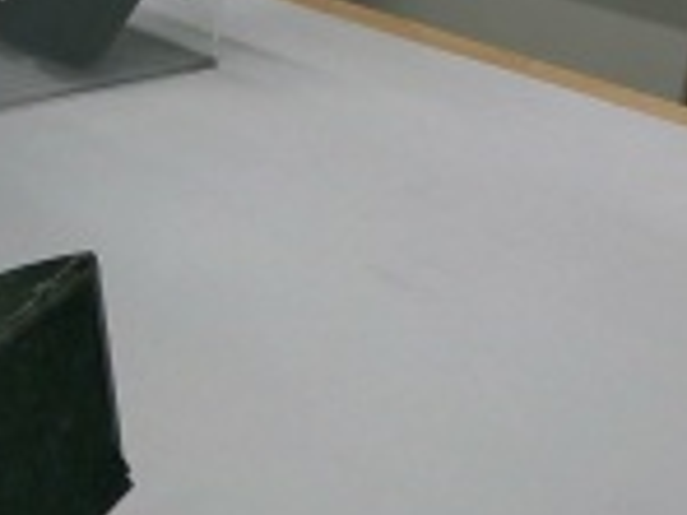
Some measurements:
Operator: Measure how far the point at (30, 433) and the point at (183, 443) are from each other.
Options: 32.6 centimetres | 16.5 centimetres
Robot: 16.5 centimetres
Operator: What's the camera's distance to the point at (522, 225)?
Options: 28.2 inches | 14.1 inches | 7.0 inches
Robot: 14.1 inches
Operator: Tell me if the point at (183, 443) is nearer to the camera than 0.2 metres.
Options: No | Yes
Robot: No
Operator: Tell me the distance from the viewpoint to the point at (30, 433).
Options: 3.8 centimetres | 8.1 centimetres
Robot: 8.1 centimetres
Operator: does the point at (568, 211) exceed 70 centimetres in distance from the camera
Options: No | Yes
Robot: No
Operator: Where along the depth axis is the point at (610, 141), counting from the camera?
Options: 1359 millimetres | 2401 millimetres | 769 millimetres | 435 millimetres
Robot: 435 millimetres
